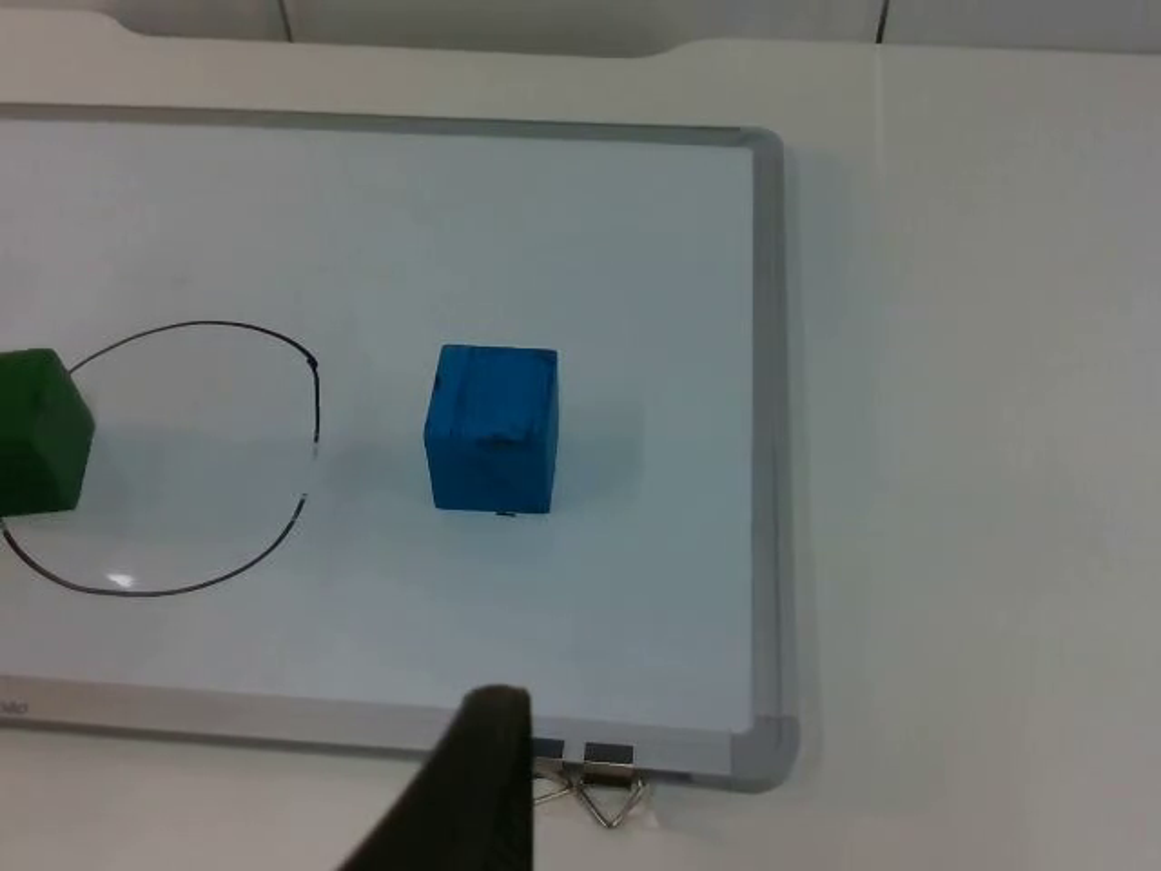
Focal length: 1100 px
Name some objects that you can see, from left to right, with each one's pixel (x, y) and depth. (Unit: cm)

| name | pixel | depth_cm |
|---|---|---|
| green cube | [46, 425] | 44.0 |
| whiteboard | [253, 318] | 54.3 |
| blue cube | [492, 423] | 42.6 |

